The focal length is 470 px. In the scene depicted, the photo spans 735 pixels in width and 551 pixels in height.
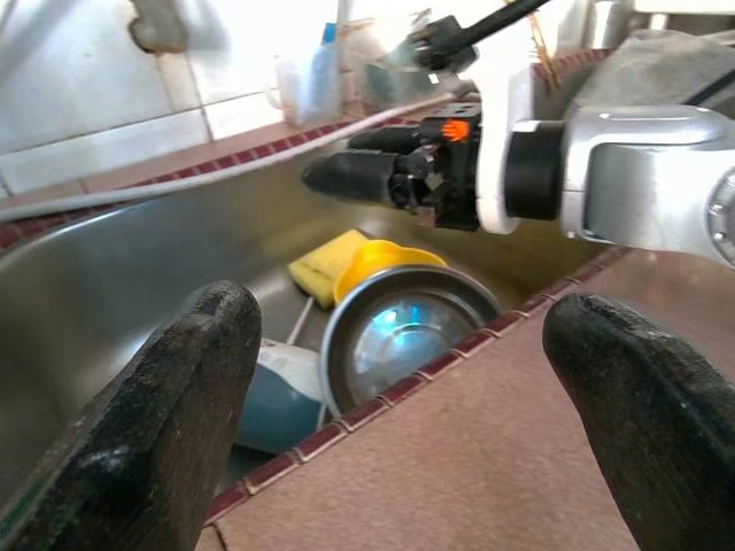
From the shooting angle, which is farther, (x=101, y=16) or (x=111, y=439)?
(x=101, y=16)

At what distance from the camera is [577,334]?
90 mm

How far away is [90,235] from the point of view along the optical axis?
38.1 centimetres

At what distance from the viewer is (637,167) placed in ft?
0.611

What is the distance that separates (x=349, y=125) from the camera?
47.8cm

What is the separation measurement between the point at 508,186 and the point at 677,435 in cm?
16.7

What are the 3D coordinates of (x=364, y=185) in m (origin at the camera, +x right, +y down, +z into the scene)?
(-0.004, -0.045, 0.237)

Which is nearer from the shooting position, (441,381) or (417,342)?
(441,381)

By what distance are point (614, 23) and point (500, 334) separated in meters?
0.717

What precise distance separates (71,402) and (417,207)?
321 millimetres

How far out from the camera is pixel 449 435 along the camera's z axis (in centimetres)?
16.4

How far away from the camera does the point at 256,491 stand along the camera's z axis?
0.501 ft

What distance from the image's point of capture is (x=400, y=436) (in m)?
0.165

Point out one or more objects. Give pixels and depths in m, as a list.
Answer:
- yellow cup (386, 256): 0.452 m
- yellow sponge (319, 258): 0.505 m

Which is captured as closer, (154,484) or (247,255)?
(154,484)

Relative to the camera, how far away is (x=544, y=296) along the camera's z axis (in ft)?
0.728

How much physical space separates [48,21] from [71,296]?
228 millimetres

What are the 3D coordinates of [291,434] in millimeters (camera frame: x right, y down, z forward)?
(-56, 110, 318)
